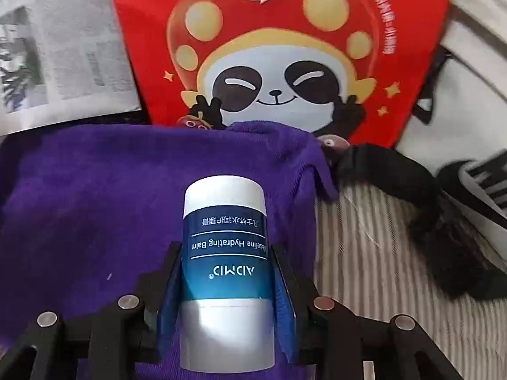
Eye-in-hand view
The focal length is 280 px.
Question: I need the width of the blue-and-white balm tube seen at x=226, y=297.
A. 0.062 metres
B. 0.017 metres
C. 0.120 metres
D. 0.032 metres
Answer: D.

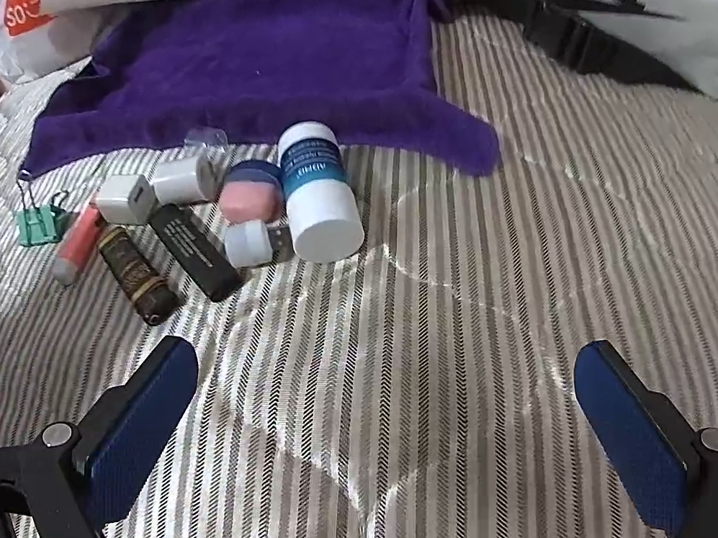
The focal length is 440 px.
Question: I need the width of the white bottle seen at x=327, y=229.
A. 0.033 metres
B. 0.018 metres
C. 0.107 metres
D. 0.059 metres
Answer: A.

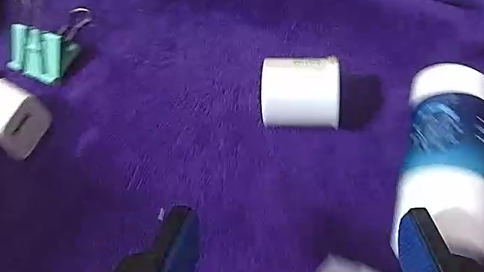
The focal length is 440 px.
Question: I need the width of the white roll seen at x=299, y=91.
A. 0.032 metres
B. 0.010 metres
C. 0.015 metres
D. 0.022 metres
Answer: A.

